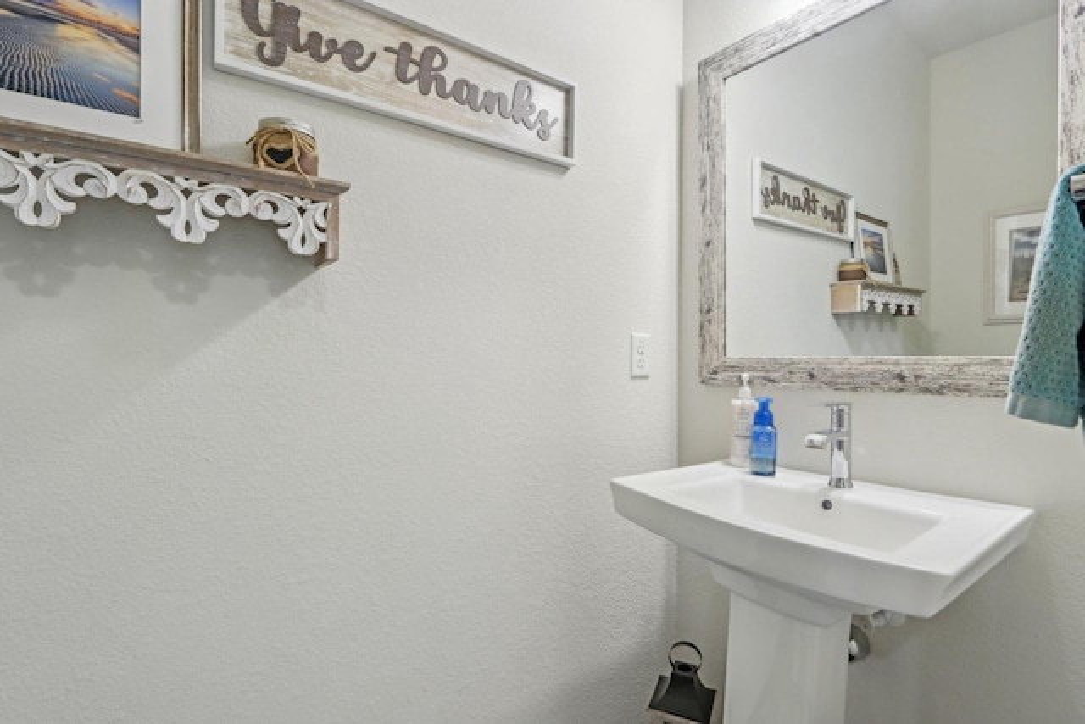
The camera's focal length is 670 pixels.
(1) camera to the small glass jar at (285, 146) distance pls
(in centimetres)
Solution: 97.4 centimetres.
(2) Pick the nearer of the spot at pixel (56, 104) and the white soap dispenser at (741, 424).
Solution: The spot at pixel (56, 104).
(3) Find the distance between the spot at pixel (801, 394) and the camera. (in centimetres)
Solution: 135.3 centimetres.
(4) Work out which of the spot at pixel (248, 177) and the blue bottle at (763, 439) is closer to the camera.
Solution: The spot at pixel (248, 177).
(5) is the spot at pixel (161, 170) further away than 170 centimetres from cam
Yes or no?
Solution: No.
